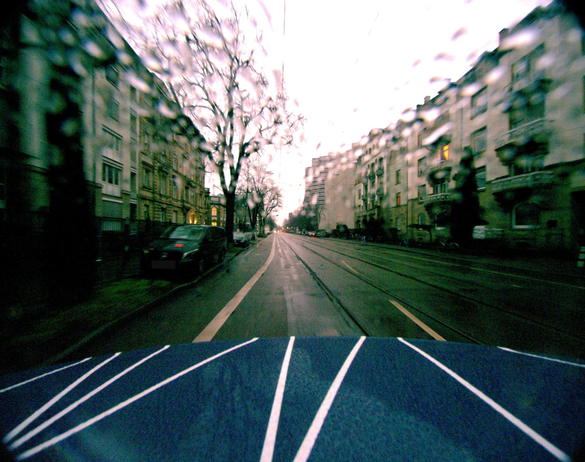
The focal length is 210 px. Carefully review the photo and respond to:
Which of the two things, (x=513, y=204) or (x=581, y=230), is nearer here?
(x=581, y=230)

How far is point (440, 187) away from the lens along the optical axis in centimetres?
2408

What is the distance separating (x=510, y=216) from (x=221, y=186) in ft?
72.2

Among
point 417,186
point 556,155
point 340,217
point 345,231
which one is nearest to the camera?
point 556,155

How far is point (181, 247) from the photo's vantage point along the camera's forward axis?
717 centimetres

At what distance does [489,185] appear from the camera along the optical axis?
18100mm

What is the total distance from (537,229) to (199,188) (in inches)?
1594

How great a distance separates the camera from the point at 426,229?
69.9ft

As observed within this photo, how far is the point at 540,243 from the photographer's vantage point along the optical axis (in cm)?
1418

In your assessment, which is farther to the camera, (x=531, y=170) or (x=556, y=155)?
(x=531, y=170)

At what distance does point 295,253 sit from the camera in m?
15.0

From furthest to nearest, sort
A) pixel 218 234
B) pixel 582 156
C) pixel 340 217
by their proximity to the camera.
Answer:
pixel 340 217
pixel 582 156
pixel 218 234

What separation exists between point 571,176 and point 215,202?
51.9 metres

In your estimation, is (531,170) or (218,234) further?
(531,170)

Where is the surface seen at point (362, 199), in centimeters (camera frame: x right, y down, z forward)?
(1523, -673, 4534)

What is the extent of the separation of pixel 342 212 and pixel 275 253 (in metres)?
50.8

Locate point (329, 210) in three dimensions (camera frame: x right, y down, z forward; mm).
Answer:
(13716, -7706, 77413)

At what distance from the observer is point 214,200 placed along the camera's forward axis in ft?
164

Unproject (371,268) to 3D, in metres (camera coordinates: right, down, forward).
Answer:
(3.43, 1.62, 8.99)

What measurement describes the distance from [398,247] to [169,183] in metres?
27.1

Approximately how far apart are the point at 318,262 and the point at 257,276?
12.5 ft

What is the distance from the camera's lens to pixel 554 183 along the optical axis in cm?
1353

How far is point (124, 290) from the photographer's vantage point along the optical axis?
17.6ft
